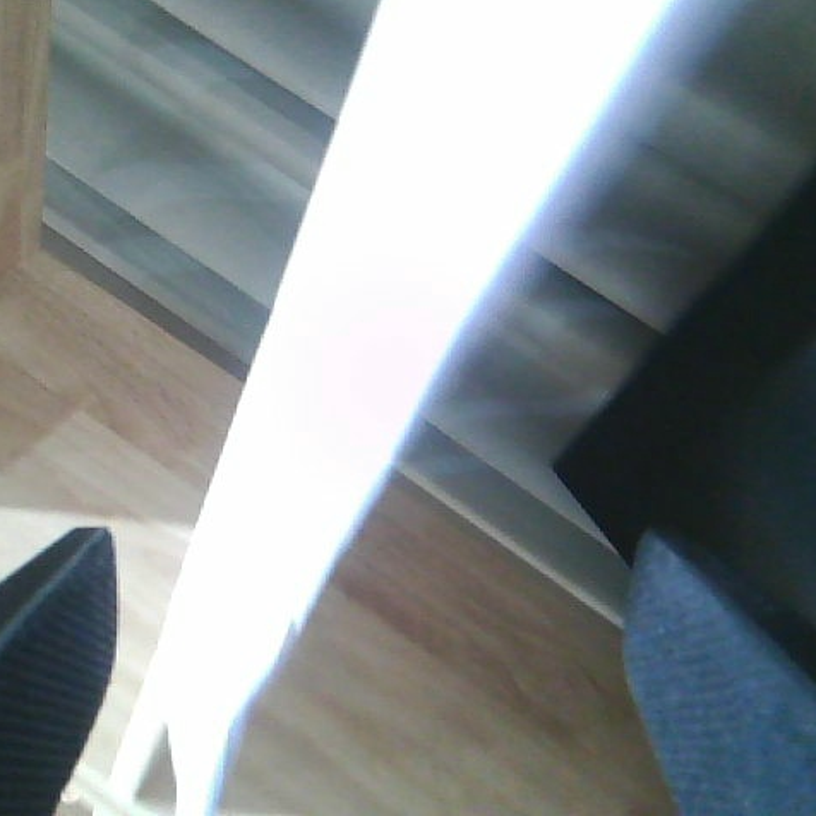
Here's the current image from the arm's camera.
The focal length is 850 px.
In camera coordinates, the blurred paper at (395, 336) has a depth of one hundred two millimetres.
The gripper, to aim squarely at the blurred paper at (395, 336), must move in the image up.
